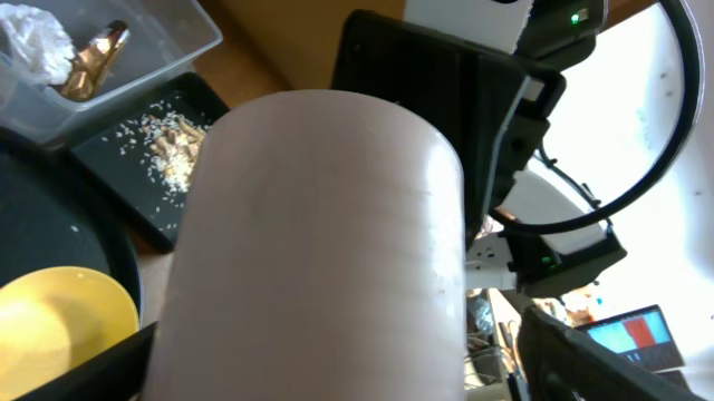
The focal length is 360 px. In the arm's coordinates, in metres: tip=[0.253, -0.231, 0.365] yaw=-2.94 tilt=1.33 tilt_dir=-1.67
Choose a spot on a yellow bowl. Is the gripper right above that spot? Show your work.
Yellow bowl: at (68, 310)
Spot straight below the gripper: (354, 329)
Error right in the picture ≈ 0.005 m (measured parallel to the ground, though from here the point appears left of the landing spot)
Error up in the picture ≈ 0.115 m
Picture right, in the arm's axes = (cos(yaw), sin(yaw)) = (cos(-2.94), sin(-2.94)) = (-0.980, -0.200)
Picture up, in the arm's axes = (-sin(yaw), cos(yaw)) = (0.200, -0.980)
Move = error right · picture right + error up · picture up = 0.005 · (-0.980, -0.200) + 0.115 · (0.200, -0.980) = (0.018, -0.114) m
New position = tip + move = (0.253, -0.231) + (0.018, -0.114) = (0.271, -0.345) m
Length of the move = √(0.018² + (-0.114)²) = 0.115 m
Lined up (within 0.02 m)? 0.115 ≥ 0.02, so no
